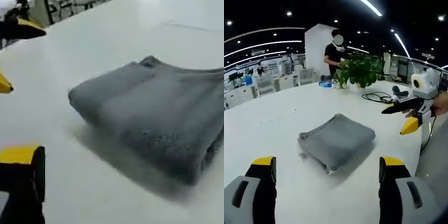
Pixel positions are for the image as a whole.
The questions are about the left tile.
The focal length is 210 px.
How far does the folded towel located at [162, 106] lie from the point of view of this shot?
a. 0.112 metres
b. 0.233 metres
b. 0.233 metres
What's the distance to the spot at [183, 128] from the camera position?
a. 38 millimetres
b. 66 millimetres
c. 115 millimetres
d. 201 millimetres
d. 201 millimetres
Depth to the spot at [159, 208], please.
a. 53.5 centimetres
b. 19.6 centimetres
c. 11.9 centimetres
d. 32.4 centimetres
b. 19.6 centimetres
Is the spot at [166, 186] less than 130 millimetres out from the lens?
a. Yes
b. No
b. No
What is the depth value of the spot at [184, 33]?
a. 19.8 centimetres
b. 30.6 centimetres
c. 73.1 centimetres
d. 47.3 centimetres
d. 47.3 centimetres
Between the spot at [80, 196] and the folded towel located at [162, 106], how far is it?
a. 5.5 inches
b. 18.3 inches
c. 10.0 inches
a. 5.5 inches
